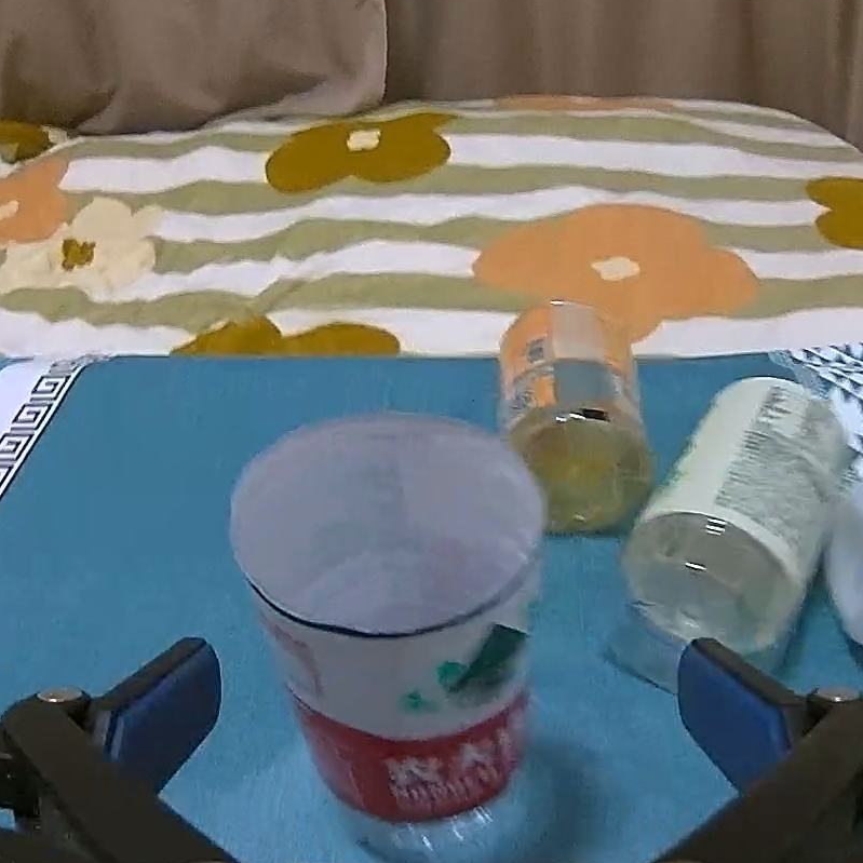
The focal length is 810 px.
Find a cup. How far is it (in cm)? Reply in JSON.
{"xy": [394, 644], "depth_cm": 13.7}
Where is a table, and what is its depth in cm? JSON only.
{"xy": [173, 444], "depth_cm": 36.7}
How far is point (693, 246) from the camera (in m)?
0.814
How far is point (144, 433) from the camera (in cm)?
37.5
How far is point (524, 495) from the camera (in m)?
0.155
